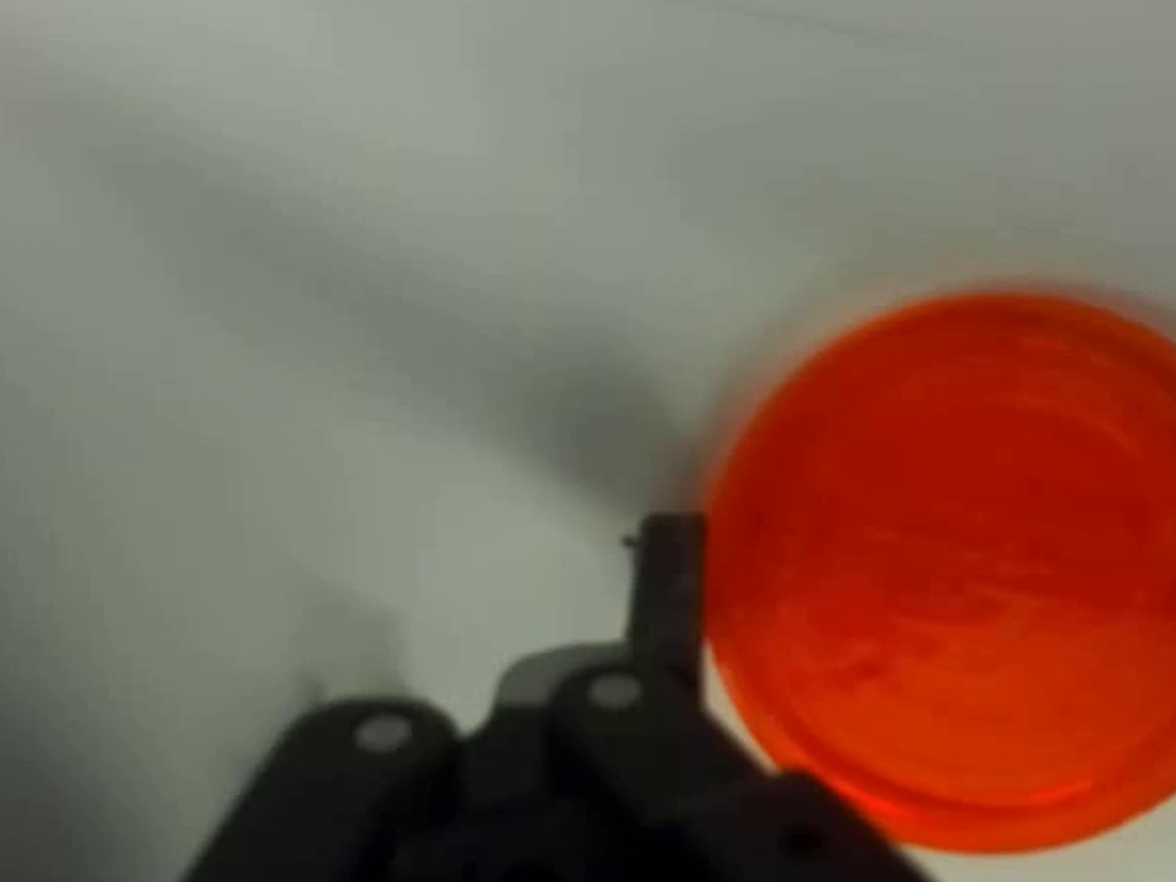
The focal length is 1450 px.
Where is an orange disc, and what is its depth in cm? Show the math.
Position in the image: (999, 480)
Opposite edges: (999, 291), (999, 855)
Size in the image = 855 - 291 = 564 px
Actual size ≈ 6.3 cm
Depth = focal length × actual size / size in the image = 1450 × 6.3 / 564 = 16.2 cm
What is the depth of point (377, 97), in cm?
16.1
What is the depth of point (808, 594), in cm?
16.2
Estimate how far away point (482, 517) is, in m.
0.171
